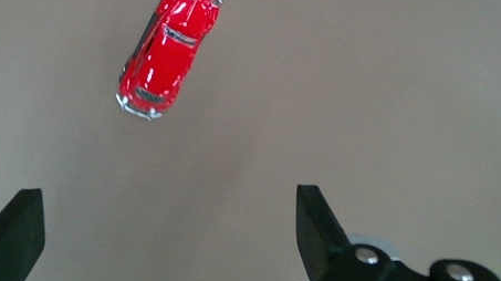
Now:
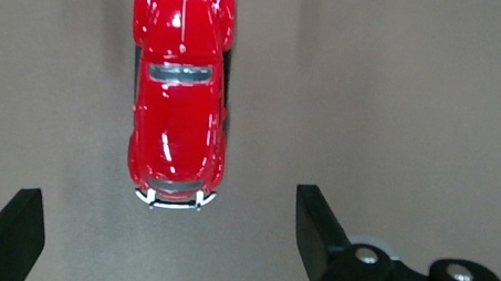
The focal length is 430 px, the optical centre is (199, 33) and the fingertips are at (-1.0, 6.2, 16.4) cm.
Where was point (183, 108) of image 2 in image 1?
[171, 56]
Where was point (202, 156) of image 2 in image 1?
[166, 88]
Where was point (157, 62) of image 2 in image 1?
[169, 26]
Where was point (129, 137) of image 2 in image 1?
[127, 59]
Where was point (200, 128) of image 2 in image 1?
[174, 73]
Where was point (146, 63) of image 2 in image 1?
[162, 24]
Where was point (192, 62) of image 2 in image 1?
[187, 34]
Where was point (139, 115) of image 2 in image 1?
[145, 50]
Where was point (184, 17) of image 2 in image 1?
[192, 8]
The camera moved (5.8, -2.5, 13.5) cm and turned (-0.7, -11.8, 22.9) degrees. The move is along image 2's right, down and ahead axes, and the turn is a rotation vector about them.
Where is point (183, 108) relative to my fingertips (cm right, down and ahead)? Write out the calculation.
Same point in image 1: (171, 56)
Lens distortion: small
Corrected for the turn = (171, 56) rotated by (0.7, 11.8, -22.9) degrees = (268, 43)
Shift in x = 268 - 183 = 85 px
Pixels from centre = 268 - 199 = 69 px
Depth = (focal length × move right - pixels from centre × move ahead) / shift = (430 × 5.8 - 69 × 13.5) / 85 = (2494 - 931.5) / 85 = 1562.5 / 85 = 18.4 cm
Right of the camera = (x - centre x) × depth / focal length = (183 - 199) × 18.4 / 430 = -0.7 cm
Down from the camera = (y - centre y) × depth / focal length = (108 - 33) × 18.4 / 430 = 3.2 cm
From the fingertips = (right, down, depth) - fingertips = (-0.7, 3.2, 18.4) - (-1.0, 6.2, 16.4) = (0.3, -3.0, 2.0) cm
Would the fingertips close on that exact spot? no
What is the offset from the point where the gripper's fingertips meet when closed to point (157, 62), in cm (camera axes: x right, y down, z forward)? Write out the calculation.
Same point in image 1: (169, 26)
Lens distortion: small
Corrected for the turn = (169, 26) rotated by (0.7, 11.8, -22.9) degrees = (254, 16)
Shift in x = 254 - 157 = 97 px
Pixels from centre = 254 - 199 = 55 px
Depth = (focal length × move right - pixels from centre × move ahead) / shift = (430 × 5.8 - 55 × 13.5) / 97 = (2494 - 742.5) / 97 = 1751.5 / 97 = 18.1 cm
Right of the camera = (x - centre x) × depth / focal length = (157 - 199) × 18.1 / 430 = -1.8 cm
Down from the camera = (y - centre y) × depth / focal length = (62 - 33) × 18.1 / 430 = 1.2 cm
From the fingertips = (right, down, depth) - fingertips = (-1.8, 1.2, 18.1) - (-1.0, 6.2, 16.4) = (-0.8, -5.0, 1.7) cm
Would the fingertips close on that exact spot? no
